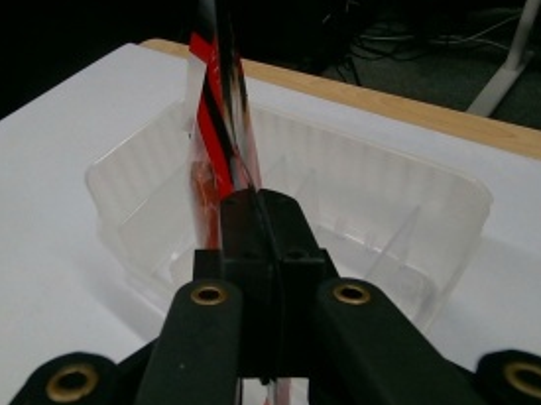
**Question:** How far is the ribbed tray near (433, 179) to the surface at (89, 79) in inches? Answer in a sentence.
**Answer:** Measured point to point, the ribbed tray near (433, 179) and the surface at (89, 79) are 19.1 inches apart.

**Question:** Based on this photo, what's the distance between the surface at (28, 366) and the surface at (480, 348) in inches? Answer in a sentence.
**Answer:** The distance of the surface at (28, 366) from the surface at (480, 348) is about 12.0 inches.

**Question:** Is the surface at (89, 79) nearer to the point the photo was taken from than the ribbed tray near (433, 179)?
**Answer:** No.

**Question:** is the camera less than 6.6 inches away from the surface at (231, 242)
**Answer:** Yes.

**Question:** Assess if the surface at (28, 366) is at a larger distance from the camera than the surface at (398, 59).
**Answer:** No.

